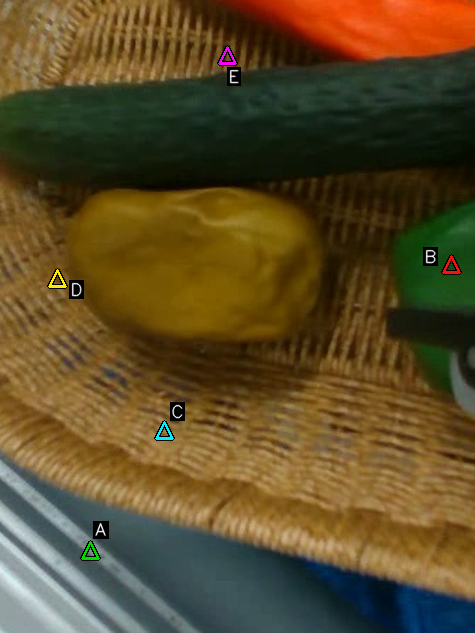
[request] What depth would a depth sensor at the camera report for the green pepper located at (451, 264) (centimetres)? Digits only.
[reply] 24
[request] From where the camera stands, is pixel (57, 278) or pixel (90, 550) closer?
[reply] pixel (57, 278)
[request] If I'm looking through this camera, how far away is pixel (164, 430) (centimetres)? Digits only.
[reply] 31
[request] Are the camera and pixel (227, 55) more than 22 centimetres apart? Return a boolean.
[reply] True
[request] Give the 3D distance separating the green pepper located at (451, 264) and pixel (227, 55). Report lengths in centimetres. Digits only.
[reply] 14
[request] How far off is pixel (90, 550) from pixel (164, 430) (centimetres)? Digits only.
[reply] 21
